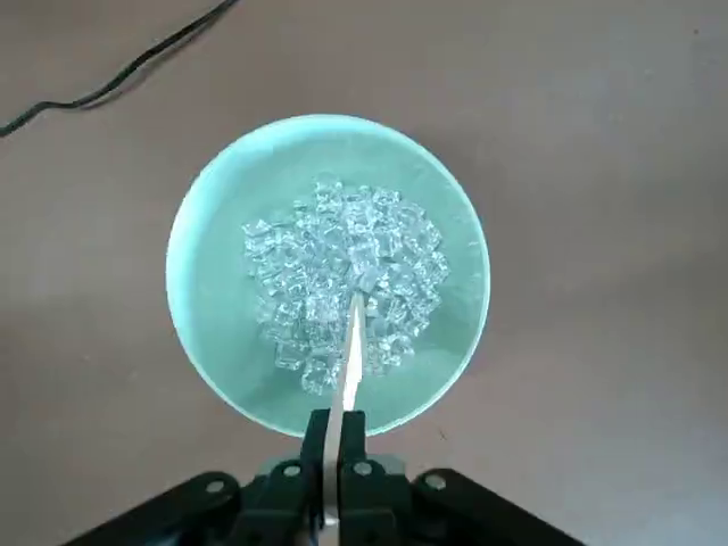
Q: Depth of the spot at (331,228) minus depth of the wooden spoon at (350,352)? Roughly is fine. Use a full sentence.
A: Compared with the wooden spoon at (350,352), the spot at (331,228) is farther from the lens by 12 centimeters.
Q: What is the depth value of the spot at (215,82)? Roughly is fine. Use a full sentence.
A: Relative to the camera, the spot at (215,82) sits at a depth of 35 centimeters.
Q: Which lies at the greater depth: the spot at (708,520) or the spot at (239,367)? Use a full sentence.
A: Given the spot at (708,520) and the spot at (239,367), the farther one from the lens is the spot at (708,520).
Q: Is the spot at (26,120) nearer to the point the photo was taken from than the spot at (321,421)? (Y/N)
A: N
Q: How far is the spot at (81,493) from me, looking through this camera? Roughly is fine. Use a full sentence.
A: The distance from the camera to the spot at (81,493) is 40 centimeters.
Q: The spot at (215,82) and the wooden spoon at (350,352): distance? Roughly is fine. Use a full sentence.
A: A string stretched from the spot at (215,82) to the wooden spoon at (350,352) would measure 27 centimeters.
